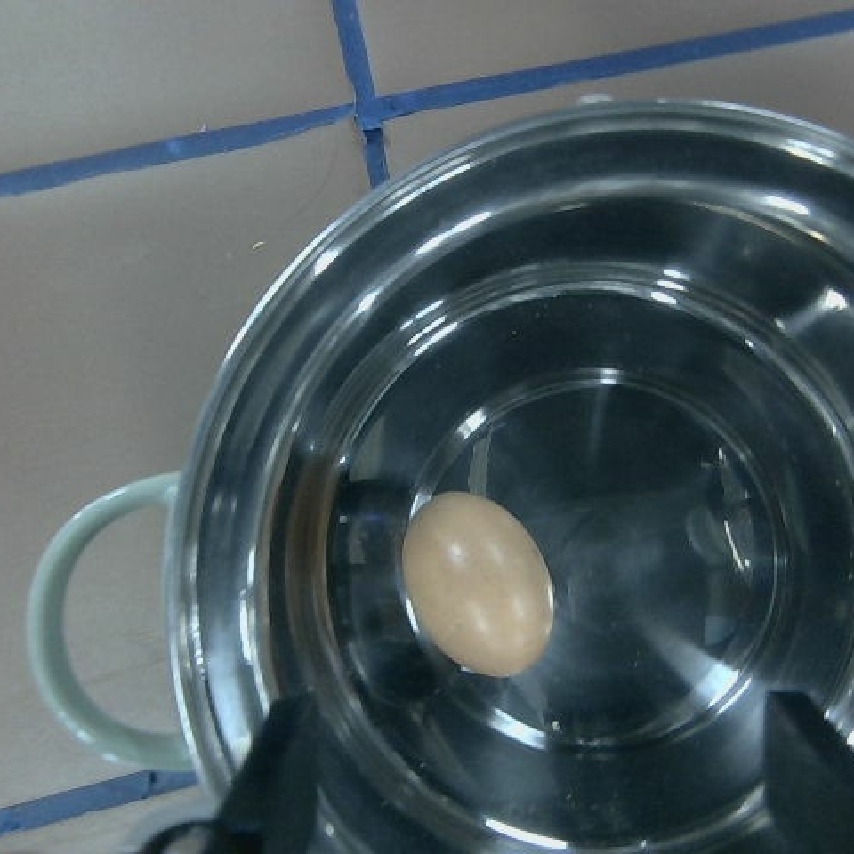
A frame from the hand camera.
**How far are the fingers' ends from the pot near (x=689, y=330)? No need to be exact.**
approx. 15 centimetres

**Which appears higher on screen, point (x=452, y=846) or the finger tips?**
the finger tips

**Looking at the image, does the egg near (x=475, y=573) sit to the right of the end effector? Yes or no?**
no

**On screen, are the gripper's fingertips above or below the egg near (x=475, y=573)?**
below

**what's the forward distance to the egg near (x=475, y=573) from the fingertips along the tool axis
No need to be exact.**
approx. 10 centimetres

